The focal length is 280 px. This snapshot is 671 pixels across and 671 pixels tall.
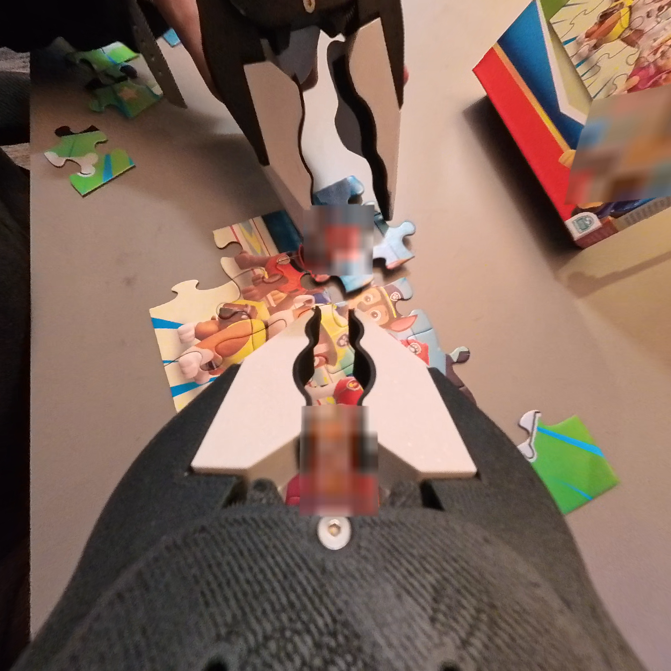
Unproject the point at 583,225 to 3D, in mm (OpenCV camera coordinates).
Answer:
(172, -76, 195)

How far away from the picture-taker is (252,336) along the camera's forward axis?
189mm

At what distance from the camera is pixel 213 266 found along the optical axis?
20.4cm

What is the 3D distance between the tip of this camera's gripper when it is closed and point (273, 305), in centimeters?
6.2

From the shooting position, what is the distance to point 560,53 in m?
0.200

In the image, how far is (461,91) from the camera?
27.1 centimetres

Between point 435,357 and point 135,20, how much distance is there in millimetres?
299

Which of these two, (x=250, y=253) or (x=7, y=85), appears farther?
(x=7, y=85)

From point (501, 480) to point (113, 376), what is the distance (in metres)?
0.211

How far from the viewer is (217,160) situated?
231 mm

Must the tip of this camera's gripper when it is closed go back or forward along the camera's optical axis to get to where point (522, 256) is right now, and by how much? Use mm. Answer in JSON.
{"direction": "forward", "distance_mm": 67}

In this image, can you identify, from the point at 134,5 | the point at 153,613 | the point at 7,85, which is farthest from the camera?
the point at 7,85

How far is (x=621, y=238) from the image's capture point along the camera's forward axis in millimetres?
229

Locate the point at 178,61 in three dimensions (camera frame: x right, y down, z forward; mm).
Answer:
(-147, -256, 263)

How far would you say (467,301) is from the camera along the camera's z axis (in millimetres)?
206

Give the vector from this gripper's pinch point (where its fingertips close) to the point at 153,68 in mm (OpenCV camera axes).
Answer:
(-136, -185, 58)

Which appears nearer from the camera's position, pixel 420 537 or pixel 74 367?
pixel 420 537

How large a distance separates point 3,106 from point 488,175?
1.548 ft

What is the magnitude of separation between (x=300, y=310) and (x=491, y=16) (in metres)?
0.402

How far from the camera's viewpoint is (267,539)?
0.049 metres

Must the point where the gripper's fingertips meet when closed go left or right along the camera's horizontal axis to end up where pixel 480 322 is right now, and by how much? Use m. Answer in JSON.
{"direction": "right", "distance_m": 0.103}

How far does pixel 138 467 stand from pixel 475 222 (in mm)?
257

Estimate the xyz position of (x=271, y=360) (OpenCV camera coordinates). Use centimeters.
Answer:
(-2.2, 0.8, 9.6)

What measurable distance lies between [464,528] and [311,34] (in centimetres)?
22.1

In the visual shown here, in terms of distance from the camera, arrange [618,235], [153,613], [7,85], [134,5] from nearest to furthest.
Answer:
[153,613], [134,5], [618,235], [7,85]

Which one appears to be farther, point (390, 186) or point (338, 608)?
point (390, 186)

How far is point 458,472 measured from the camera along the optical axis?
0.063 meters
